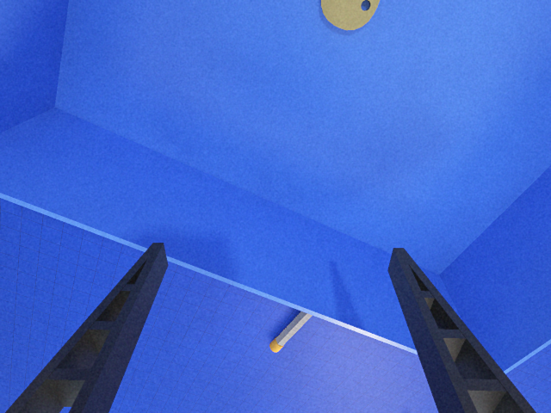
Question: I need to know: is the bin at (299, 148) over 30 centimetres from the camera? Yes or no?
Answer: No.

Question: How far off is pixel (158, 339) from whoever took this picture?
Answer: 11.0 inches.

